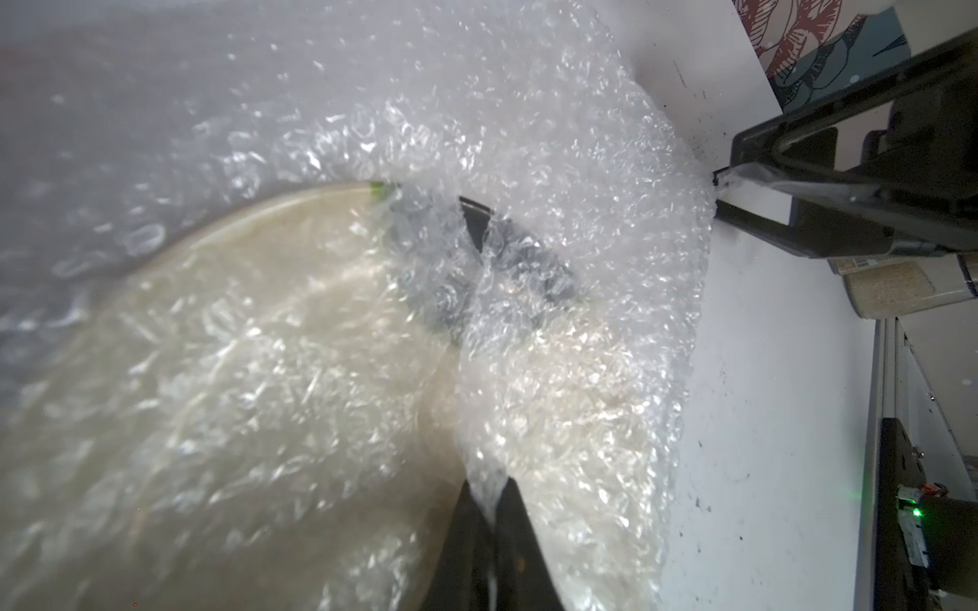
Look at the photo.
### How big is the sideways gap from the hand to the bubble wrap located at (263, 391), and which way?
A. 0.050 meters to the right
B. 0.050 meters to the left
B

